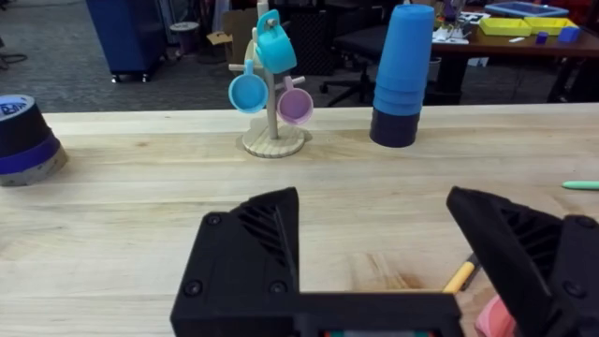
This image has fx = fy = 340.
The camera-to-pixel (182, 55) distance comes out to 384 centimetres.
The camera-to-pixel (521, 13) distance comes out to 141 centimetres.
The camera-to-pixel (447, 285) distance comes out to 33 centimetres.
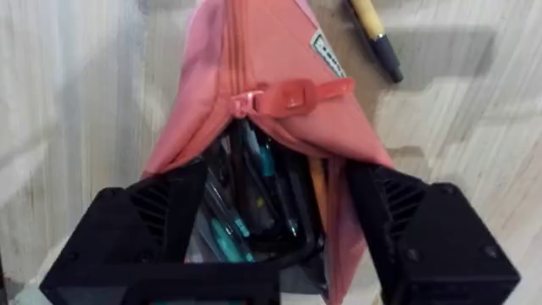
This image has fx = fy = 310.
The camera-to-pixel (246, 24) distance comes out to 17 centimetres.
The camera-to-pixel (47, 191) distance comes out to 29 centimetres.
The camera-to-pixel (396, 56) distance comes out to 21 centimetres.
